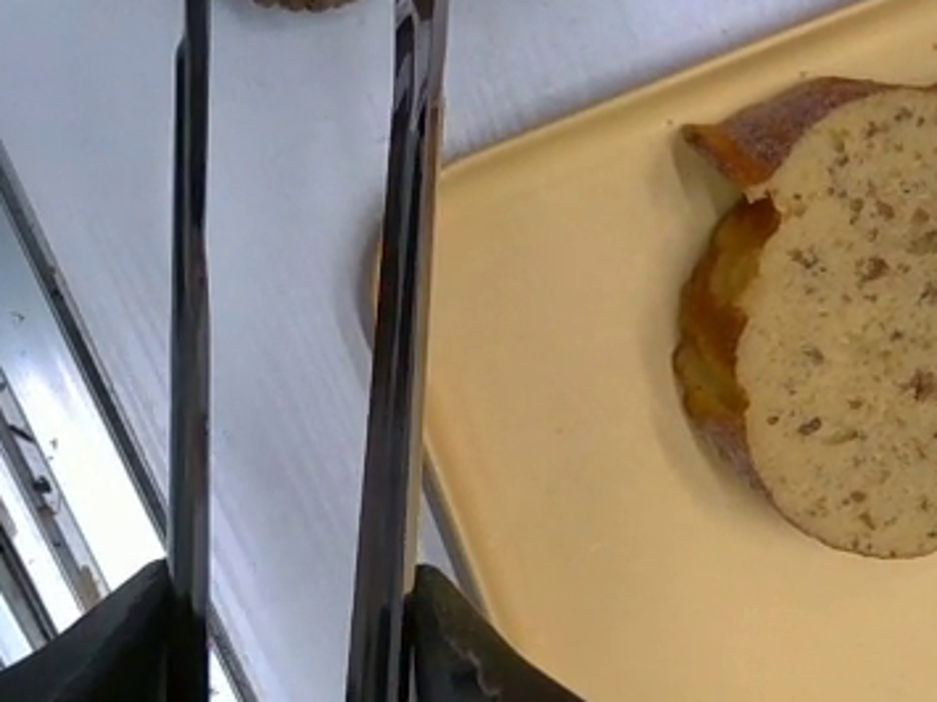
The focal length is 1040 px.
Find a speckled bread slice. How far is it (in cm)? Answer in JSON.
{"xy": [877, 304], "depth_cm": 24.4}
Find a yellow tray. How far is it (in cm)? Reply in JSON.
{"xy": [753, 647], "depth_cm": 28.6}
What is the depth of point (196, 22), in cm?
25.0
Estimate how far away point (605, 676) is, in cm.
28.6
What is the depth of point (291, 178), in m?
0.261
